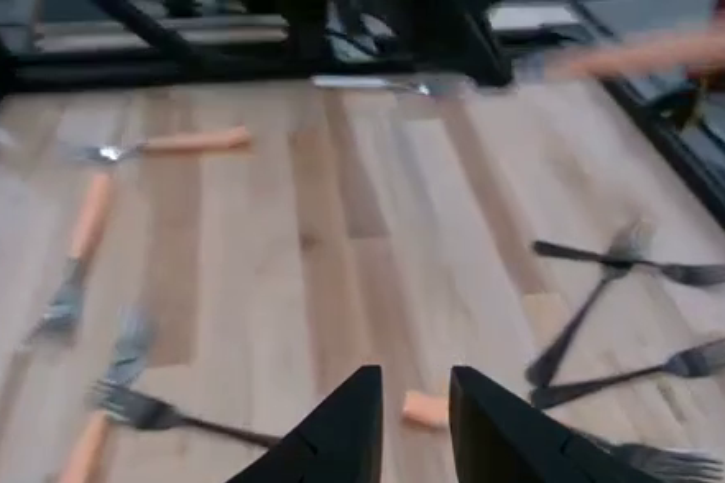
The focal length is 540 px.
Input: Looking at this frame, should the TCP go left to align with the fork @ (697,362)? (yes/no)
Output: No
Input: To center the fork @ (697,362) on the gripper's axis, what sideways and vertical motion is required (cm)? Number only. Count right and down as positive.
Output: [24.2, 13.2]
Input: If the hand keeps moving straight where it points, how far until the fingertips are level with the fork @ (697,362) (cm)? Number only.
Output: 26.5
